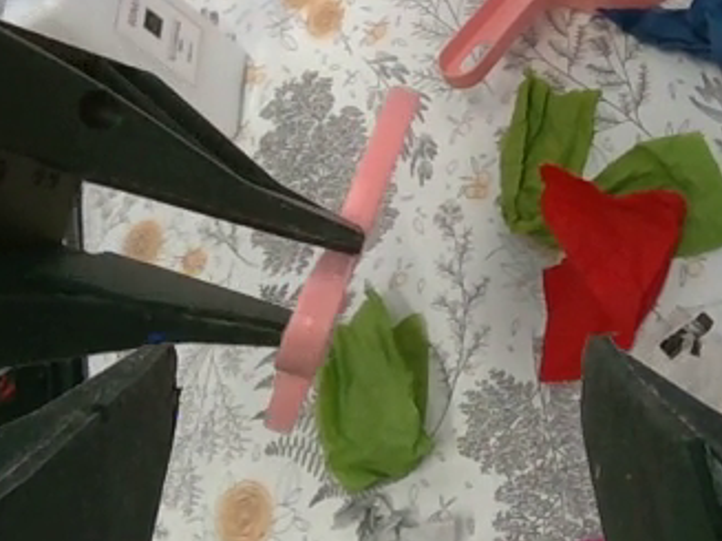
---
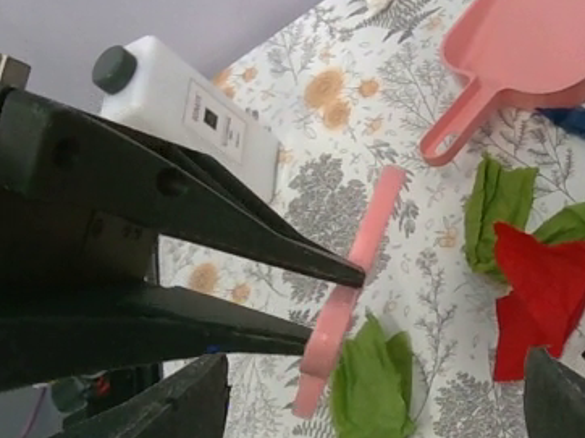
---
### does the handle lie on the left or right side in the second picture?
right

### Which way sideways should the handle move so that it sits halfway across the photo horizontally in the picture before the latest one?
left

